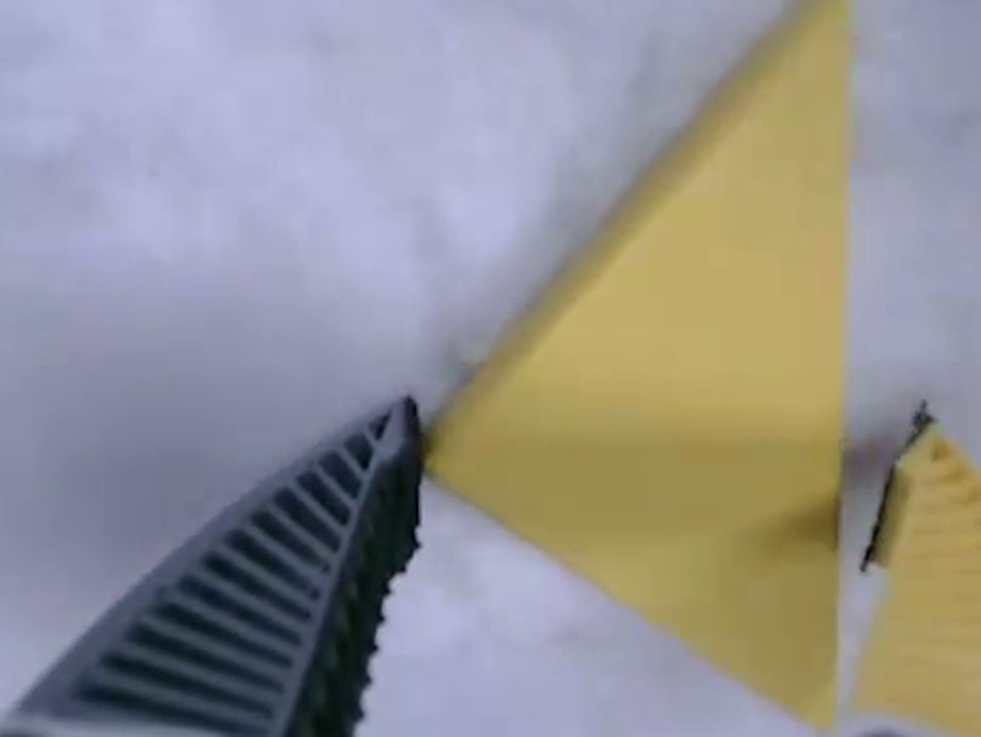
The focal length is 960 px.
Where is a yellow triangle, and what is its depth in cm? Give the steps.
Pixel: (648, 432)
Edges: (500, 347), (842, 356)
Size in the image = √((842 − 500)² + (356 − 347)²) = 342 px
True size ≈ 3.9 cm
Depth = focal length × true size ÷ size in the image = 960 × 3.9 ÷ 342 = 10.9 cm
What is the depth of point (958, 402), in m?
0.117
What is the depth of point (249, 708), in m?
0.080
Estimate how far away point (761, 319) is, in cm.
10.7
